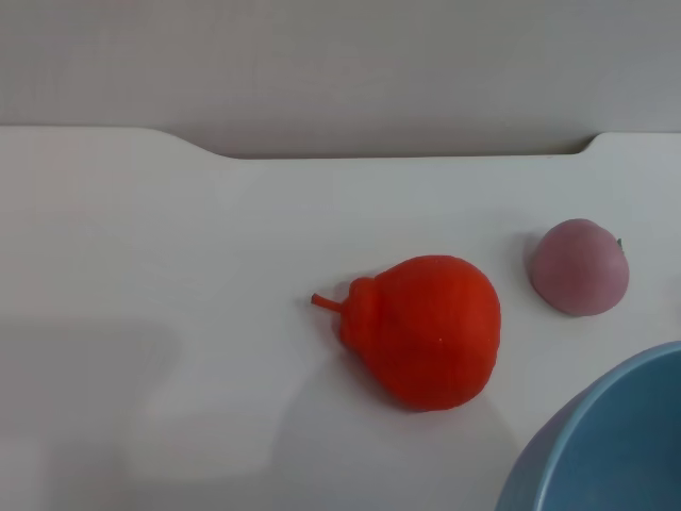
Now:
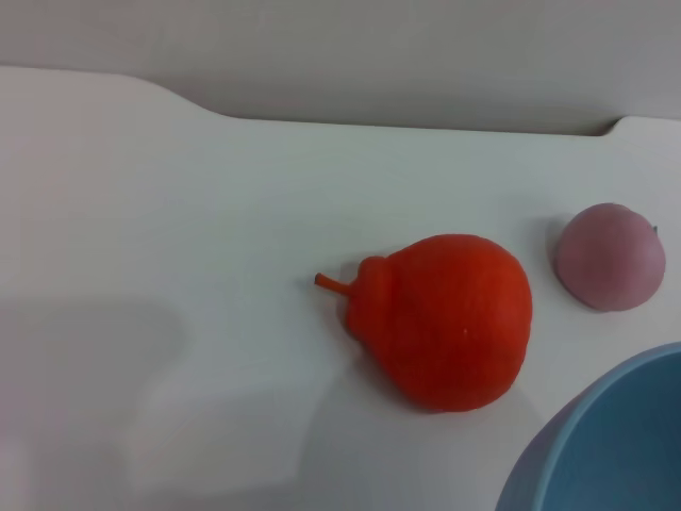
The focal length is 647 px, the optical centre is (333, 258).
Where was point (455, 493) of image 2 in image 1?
[439, 482]
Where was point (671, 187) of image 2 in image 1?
[645, 198]
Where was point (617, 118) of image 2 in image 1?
[594, 135]
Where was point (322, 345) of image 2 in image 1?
[319, 356]
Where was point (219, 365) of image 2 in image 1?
[230, 377]
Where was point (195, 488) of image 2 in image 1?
[212, 481]
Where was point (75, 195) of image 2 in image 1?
[102, 235]
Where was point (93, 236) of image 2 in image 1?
[119, 270]
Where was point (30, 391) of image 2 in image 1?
[72, 404]
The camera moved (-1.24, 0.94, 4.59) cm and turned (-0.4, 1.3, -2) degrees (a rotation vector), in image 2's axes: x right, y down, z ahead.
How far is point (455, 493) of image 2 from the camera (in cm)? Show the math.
In image 1: (439, 482)
Lens distortion: small
Corrected for the turn = (439, 482) rotated by (0.4, -1.3, 2) degrees = (416, 480)
Shift in x = 416 − 455 = -39 px
Pixels from centre = 416 − 333 = 83 px
Depth = (focal length × move right − pixels from centre × move ahead) ÷ shift = (647 × (-1.24) − 83 × 4.59) ÷ (-39) = (-802.28 − 380.97) ÷ (-39) = -1183.25 ÷ (-39) = 30.3 cm
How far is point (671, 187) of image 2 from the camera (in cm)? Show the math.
In image 1: (645, 198)
Lens distortion: small
Corrected for the turn = (645, 198) rotated by (0.4, -1.3, 2) degrees = (629, 205)
Shift in x = 629 − 671 = -42 px
Pixels from centre = 629 − 333 = 296 px
Depth = (focal length × move right − pixels from centre × move ahead) ÷ shift = (647 × (-1.24) − 296 × 4.59) ÷ (-42) = (-802.28 − 1358.64) ÷ (-42) = -2160.92 ÷ (-42) = 51.5 cm
